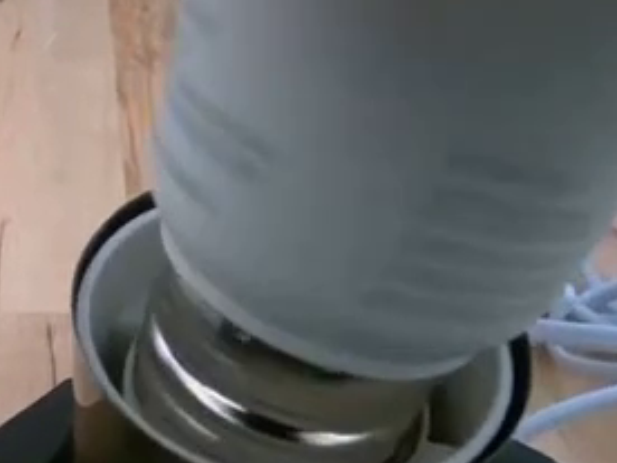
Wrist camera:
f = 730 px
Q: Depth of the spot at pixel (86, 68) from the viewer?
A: 27.8 cm
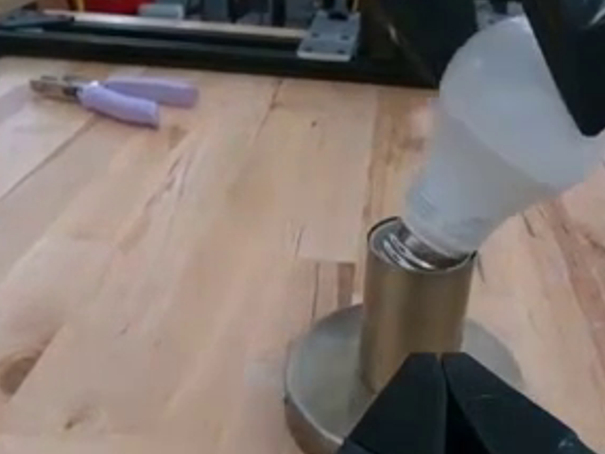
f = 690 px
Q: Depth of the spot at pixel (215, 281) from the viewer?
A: 36.5 cm
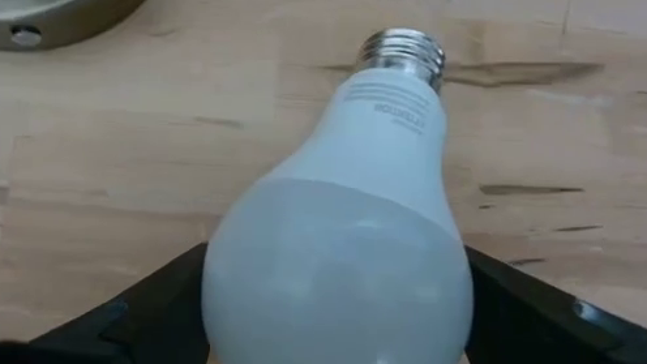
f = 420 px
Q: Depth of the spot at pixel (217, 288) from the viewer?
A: 7.9 cm
